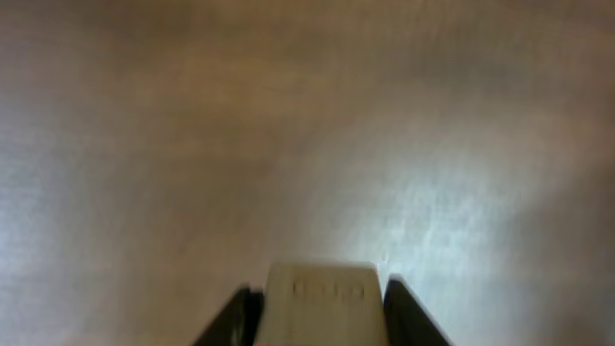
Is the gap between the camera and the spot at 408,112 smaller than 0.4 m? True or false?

True.

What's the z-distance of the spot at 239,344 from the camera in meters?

Approximately 0.072 m.

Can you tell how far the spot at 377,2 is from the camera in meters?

Approximately 0.161 m.

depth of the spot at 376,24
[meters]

Approximately 0.165 m.

